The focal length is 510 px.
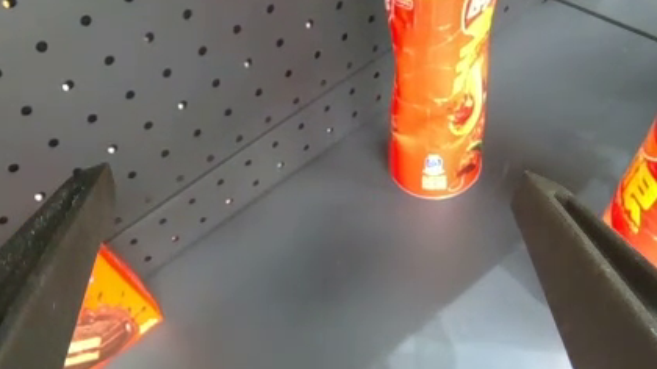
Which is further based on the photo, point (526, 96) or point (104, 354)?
point (526, 96)

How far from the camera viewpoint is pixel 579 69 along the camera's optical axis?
44.2 cm

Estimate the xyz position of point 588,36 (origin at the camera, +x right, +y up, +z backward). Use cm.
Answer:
(21.9, 12.4, -46.4)

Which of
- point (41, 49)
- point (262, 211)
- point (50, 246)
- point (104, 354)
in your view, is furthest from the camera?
point (262, 211)

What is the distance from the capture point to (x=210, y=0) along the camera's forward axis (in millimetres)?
279

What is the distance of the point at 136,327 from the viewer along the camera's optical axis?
1.063 ft

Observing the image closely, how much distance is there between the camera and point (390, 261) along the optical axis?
34.6cm

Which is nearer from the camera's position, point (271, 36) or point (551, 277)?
point (551, 277)

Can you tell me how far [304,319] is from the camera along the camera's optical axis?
327mm

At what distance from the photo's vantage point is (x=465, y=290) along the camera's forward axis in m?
0.33

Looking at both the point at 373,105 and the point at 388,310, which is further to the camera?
the point at 373,105

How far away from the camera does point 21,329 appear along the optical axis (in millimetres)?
75

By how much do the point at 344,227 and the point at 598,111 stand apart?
214mm

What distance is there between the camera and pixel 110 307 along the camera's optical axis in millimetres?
297

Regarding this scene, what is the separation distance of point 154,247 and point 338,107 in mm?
173

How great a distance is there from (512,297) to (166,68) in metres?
0.25

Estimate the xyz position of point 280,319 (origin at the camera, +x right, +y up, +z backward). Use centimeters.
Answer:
(-3.2, -8.9, -32.9)

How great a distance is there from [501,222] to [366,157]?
110mm

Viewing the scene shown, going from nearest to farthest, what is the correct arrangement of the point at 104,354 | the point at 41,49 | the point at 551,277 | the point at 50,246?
the point at 50,246, the point at 551,277, the point at 41,49, the point at 104,354

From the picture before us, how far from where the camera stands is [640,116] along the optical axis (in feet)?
1.33

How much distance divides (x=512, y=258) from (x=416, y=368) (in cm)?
9.7

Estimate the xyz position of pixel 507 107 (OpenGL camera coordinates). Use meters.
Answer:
(0.139, 0.060, -0.421)

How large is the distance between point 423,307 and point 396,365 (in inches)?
1.63
